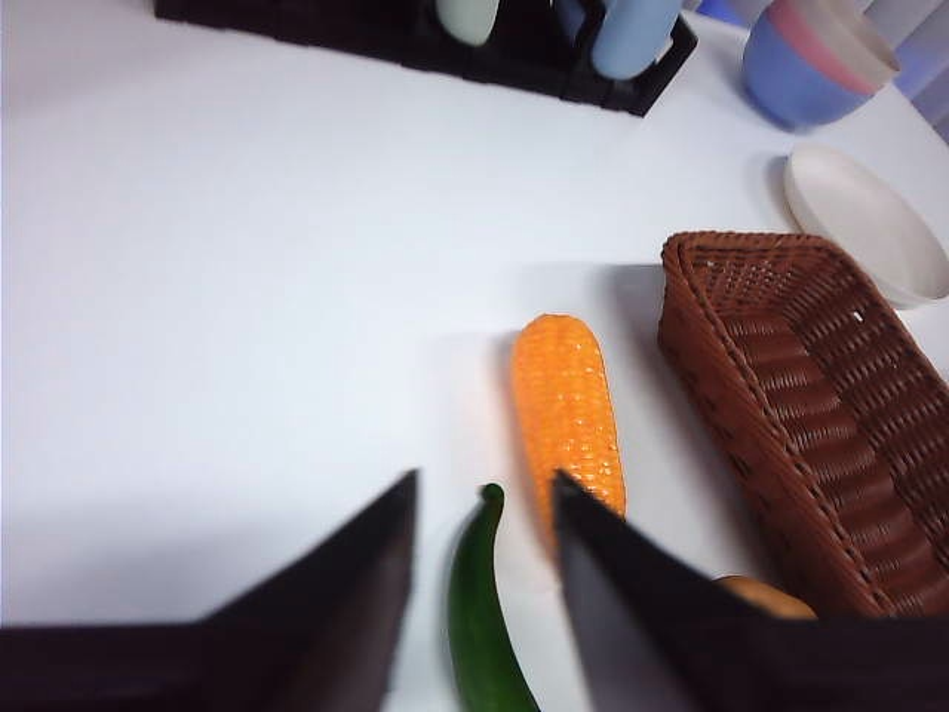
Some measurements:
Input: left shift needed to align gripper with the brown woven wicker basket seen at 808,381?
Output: No.
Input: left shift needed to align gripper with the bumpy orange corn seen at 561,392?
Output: No.
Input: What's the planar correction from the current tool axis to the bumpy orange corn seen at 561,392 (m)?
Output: right: 0.037, then down: 0.058
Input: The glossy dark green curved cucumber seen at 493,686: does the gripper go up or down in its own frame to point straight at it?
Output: down
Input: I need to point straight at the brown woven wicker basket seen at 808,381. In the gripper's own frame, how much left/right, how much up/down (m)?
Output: right: 0.217, then down: 0.103
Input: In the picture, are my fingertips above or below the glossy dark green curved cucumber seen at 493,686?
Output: Above.
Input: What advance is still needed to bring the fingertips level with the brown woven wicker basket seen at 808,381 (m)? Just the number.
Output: 0.306
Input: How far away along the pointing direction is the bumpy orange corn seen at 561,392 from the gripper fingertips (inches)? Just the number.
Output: 7.3
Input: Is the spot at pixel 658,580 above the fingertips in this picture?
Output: No.
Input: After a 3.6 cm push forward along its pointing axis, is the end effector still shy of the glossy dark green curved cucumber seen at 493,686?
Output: Yes.
